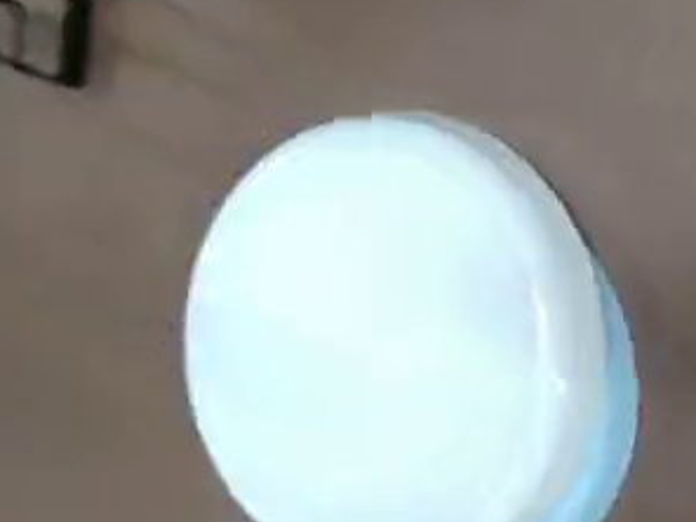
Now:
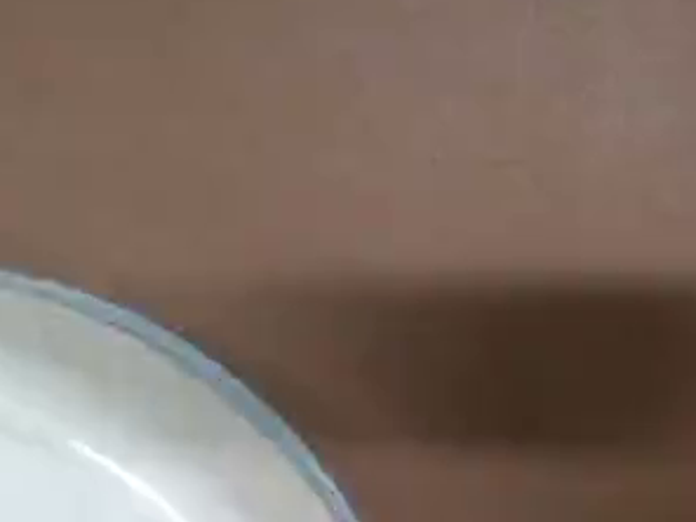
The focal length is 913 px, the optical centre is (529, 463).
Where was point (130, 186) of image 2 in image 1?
[578, 148]
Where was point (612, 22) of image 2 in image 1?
out of view
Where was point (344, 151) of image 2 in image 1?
[692, 160]
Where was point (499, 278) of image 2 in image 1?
out of view
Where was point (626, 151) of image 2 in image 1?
out of view
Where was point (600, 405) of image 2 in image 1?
out of view
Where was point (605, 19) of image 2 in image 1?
out of view
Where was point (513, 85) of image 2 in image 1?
out of view
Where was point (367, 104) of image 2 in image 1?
out of view
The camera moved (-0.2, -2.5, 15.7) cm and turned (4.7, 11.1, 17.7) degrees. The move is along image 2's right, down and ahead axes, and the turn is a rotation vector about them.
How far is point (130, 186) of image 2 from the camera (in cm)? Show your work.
In image 1: (578, 148)
Lens distortion: small
With the camera's turn undone = (578, 148) rotated by (-4.7, -11.1, -17.7) degrees = (317, 251)
Disparity in x = 317 - 130 = 187 px
Pixels from centre = 317 - 529 = -212 px
Depth = (focal length * move right - pixels from centre * move ahead) / disparity = (913 * (-0.2) - (-212) * 15.7) / 187 = (-182.6 - (-3328.4)) / 187 = 3145.8 / 187 = 16.8 cm
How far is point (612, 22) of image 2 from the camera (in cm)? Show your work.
In image 1: out of view, so can't triangulate
Depth ~ 15.1 cm
